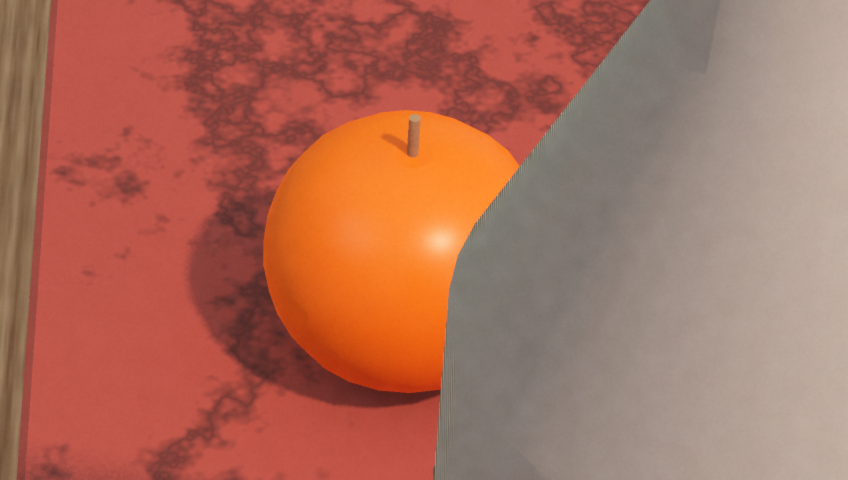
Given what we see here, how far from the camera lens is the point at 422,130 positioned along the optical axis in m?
0.551

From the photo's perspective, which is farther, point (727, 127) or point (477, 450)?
point (477, 450)

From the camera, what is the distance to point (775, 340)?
0.296 m

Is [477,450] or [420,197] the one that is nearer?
[477,450]

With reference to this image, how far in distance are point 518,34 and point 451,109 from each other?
0.036 meters

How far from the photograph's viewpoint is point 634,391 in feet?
0.995

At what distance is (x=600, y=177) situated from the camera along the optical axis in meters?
0.303

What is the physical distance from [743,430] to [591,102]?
4.4 cm

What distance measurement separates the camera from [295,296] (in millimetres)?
546

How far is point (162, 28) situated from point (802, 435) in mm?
385

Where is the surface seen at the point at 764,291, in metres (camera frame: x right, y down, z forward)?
(0.039, 0.006, 0.294)

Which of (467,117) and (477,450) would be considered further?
(467,117)

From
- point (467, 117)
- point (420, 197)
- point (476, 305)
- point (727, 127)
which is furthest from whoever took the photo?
point (467, 117)

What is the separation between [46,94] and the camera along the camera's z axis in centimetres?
64.2

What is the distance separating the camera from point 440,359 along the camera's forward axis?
0.544m

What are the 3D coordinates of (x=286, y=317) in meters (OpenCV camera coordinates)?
(-0.030, 0.017, 0.553)

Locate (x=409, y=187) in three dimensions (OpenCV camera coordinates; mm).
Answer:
(-3, -11, 538)

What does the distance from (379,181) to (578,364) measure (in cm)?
23.5

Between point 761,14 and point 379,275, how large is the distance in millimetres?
260

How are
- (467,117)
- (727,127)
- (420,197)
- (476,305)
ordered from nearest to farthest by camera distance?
(727,127), (476,305), (420,197), (467,117)

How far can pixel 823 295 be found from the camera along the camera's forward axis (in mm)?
295

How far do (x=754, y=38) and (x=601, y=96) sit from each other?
29 millimetres

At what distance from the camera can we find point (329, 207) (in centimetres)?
53.9
